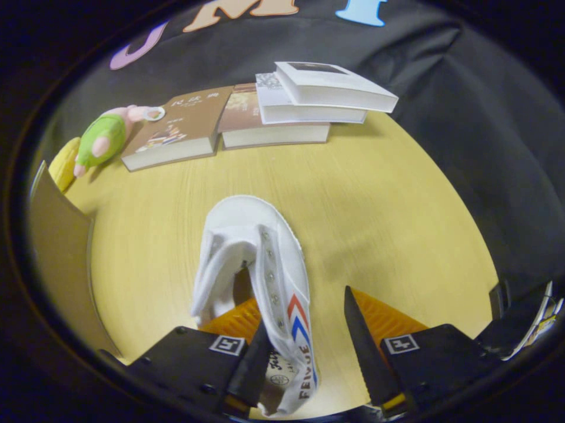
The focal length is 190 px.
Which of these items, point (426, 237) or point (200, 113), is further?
point (200, 113)

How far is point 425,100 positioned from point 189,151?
0.851 metres

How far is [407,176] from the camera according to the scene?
0.859 ft

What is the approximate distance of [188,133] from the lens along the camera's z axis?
0.256 meters

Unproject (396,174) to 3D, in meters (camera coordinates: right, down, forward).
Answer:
(0.180, -0.072, 0.265)

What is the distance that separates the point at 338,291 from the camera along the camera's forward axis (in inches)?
6.91

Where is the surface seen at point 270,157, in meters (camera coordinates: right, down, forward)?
(-0.020, -0.091, 0.276)

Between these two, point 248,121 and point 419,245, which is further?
point 248,121

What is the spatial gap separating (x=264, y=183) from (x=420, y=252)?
0.742ft

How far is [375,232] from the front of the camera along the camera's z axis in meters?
0.209

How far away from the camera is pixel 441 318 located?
0.142m

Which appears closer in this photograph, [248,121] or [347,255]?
[347,255]

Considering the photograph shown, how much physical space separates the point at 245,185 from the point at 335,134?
199mm

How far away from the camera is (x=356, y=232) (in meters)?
0.210

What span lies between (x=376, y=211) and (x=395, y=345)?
201 millimetres

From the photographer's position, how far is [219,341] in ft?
0.219

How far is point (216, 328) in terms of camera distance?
0.084 meters

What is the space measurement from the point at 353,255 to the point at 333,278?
36 millimetres

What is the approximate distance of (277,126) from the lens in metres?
0.266

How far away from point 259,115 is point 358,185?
0.202 meters

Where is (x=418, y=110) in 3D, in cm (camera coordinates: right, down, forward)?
(54.1, -51.2, 55.2)
